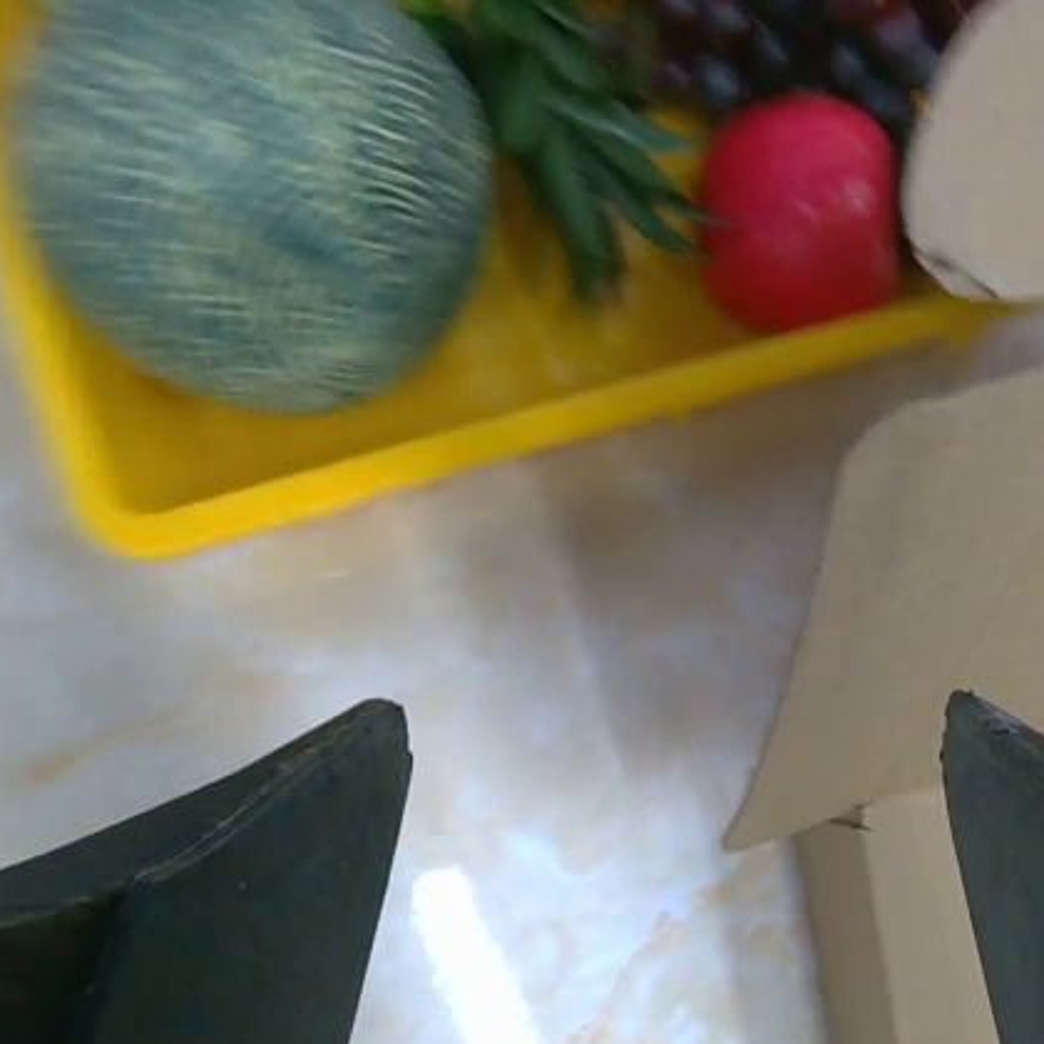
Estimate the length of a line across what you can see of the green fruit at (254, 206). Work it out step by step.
Real span ≈ 10.8 cm
Opposite edges: (26, 206), (490, 206)
Span in pixels = 490 − 26 = 464 px
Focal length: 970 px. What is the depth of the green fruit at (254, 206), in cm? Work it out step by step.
Depth = focal length × real span / span in pixels = 970 × 10.8 / 464 = 22.6 cm
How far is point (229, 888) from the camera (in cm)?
9.1
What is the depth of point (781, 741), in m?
0.24
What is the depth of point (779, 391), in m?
0.38
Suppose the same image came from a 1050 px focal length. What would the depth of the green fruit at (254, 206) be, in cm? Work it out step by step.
Depth = focal length × real span / span in pixels = 1050 × 10.8 / 464 = 24.4 cm
